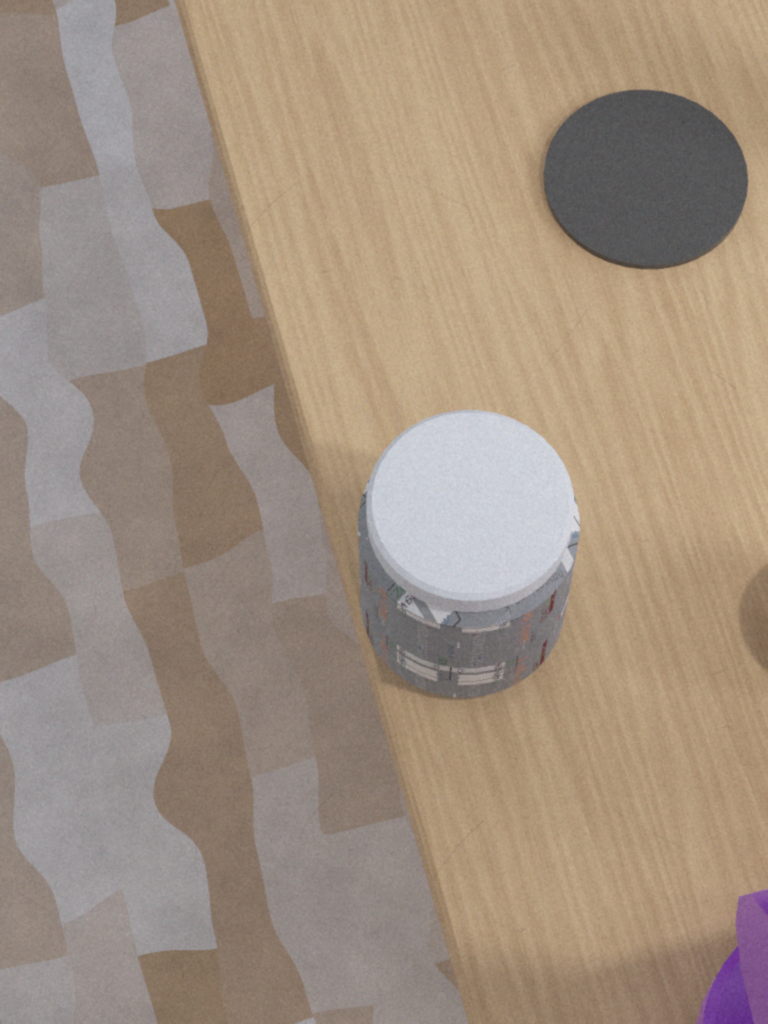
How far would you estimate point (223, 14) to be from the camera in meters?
1.036

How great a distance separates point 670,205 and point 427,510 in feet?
0.767

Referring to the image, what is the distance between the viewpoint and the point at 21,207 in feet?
5.798

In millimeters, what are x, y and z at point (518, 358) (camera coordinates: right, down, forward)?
(56, -64, 968)

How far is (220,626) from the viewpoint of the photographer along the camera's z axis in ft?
5.356

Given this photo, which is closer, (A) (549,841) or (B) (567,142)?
(A) (549,841)

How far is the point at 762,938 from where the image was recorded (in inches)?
28.26

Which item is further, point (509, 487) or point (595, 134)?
point (595, 134)

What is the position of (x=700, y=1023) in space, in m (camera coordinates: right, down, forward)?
(0.113, 0.183, 0.836)

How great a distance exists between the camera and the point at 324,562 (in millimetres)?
1651

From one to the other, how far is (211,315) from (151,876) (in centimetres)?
42.4

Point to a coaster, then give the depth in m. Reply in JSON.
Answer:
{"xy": [645, 179], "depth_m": 0.997}

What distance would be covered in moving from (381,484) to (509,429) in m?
0.051

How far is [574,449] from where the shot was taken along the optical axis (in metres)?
0.951

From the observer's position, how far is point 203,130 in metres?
1.794

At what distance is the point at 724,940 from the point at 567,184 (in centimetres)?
32.8

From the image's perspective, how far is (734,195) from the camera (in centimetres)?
99.4

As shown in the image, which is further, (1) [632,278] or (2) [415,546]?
(1) [632,278]
